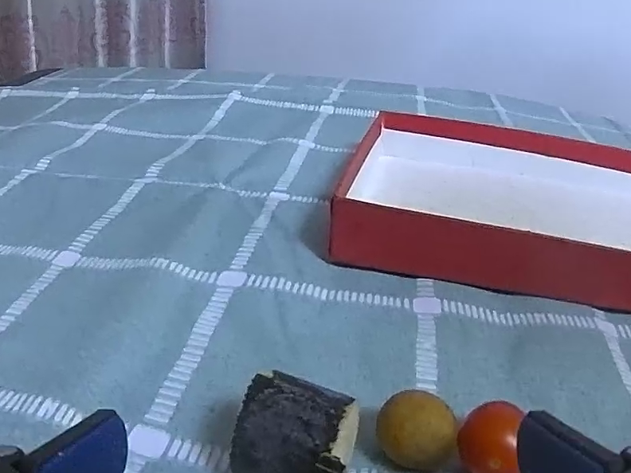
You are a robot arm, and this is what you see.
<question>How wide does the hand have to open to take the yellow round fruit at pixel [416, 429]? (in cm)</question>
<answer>About 2.5 cm</answer>
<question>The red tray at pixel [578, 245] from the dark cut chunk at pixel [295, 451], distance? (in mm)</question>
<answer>About 169 mm</answer>
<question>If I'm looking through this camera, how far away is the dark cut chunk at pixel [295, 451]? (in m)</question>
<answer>About 0.149 m</answer>
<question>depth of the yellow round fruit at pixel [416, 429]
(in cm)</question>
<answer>About 17.2 cm</answer>
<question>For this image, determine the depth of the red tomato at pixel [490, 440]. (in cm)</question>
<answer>About 16.7 cm</answer>
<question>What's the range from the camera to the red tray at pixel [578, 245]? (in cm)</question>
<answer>About 25.1 cm</answer>
